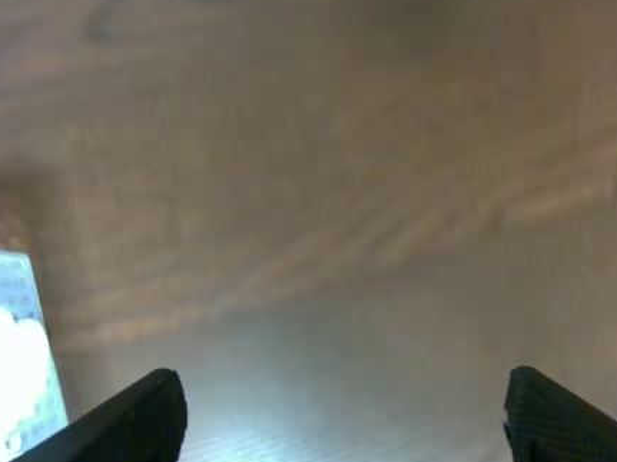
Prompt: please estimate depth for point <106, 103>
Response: roughly 397 millimeters

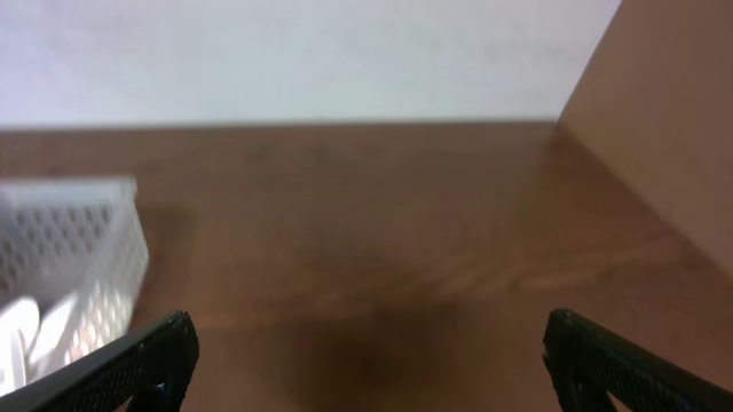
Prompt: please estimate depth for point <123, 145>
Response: roughly 507 millimeters

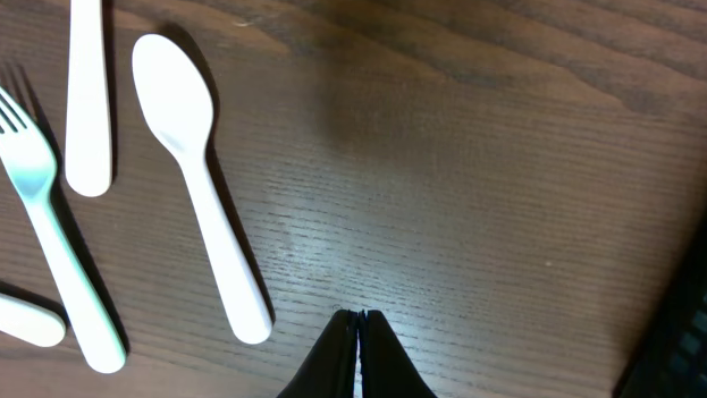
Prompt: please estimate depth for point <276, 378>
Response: roughly 212 millimeters

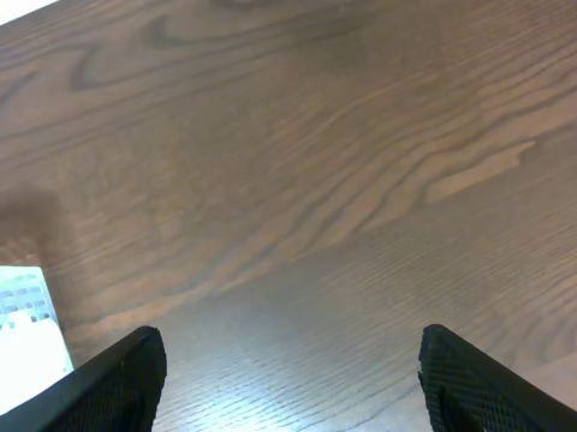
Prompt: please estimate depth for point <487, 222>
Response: roughly 375 millimeters

